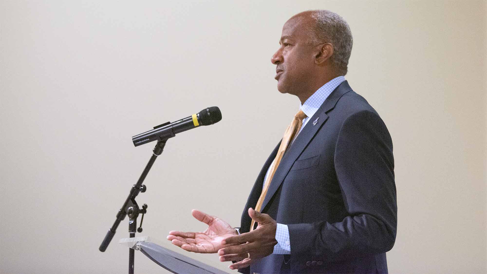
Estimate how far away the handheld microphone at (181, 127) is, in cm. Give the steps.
Opposite edges: (132, 141), (221, 112)
Real size across the line of sight ≈ 24.9 cm
Size in pixels = √((221 − 132)² + (141 − 112)²) = 94 px
Focal length ≈ 1600 px
Depth = focal length × real size / size in pixels = 1600 × 24.9 / 94 = 423.8 cm
